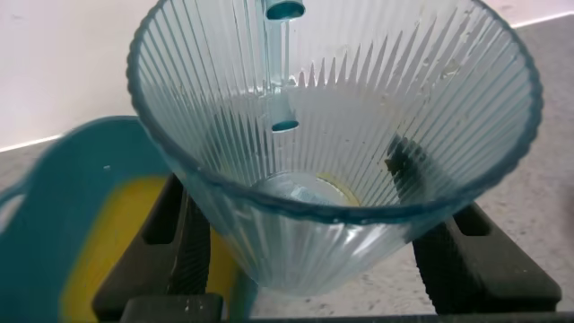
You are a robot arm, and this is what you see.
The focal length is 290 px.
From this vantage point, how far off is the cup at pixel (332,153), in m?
Approximately 0.150 m.
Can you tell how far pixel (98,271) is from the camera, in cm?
Approximately 28.0 cm.
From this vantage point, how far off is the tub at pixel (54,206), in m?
Approximately 0.271 m.
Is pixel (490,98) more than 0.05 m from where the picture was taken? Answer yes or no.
Yes.
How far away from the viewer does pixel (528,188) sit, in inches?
Approximately 12.4 in.
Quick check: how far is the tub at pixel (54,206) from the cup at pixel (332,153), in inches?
Approximately 10.8 in.
